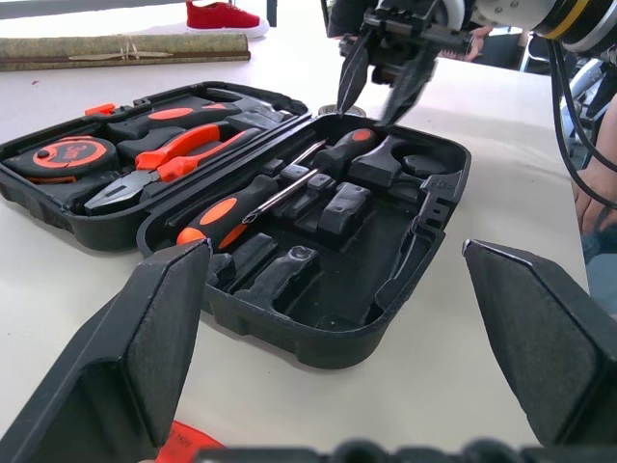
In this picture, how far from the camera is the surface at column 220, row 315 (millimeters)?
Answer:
It's roughly 172mm from the lens.
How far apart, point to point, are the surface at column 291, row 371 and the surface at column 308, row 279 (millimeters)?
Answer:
Somewhere around 49mm.
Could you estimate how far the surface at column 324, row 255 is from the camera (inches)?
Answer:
8.9in from the camera.
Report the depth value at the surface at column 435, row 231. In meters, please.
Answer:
I'd say 0.213m.
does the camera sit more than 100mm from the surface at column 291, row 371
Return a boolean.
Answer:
true
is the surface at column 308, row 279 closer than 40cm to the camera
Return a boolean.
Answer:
true
